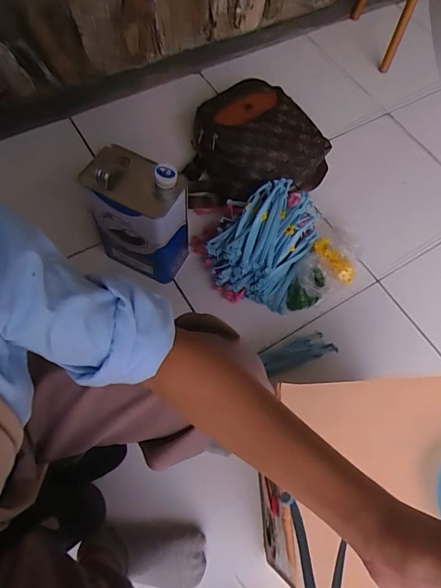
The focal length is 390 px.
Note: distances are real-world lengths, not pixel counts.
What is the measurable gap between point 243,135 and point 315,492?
735 mm

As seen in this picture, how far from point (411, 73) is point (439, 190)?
0.39 m

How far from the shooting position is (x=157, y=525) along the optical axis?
2.091ft

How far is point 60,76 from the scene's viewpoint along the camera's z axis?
3.009 feet

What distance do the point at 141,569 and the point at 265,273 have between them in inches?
20.93

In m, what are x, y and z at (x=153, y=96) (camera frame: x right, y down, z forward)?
(-0.167, -0.491, 0.980)

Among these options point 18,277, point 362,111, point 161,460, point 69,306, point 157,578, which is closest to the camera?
point 18,277

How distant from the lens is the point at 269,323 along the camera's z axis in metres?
0.84

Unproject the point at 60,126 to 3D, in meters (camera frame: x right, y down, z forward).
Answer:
(-0.398, -0.415, 0.980)

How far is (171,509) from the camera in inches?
26.45

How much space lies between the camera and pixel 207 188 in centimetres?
91.7

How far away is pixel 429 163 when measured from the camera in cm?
101.7

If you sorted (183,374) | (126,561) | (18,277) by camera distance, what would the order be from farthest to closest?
(126,561)
(183,374)
(18,277)

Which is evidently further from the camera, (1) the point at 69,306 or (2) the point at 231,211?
(2) the point at 231,211

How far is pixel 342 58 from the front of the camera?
1126 mm

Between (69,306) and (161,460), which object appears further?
(161,460)

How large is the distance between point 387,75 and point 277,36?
0.34 meters

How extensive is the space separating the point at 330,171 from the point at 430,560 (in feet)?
2.98

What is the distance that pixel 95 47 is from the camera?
35.83 inches

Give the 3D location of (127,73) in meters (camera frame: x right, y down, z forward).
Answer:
(-0.227, -0.541, 0.967)

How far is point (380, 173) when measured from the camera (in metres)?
0.99

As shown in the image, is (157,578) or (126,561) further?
(157,578)

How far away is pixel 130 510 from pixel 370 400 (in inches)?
17.19
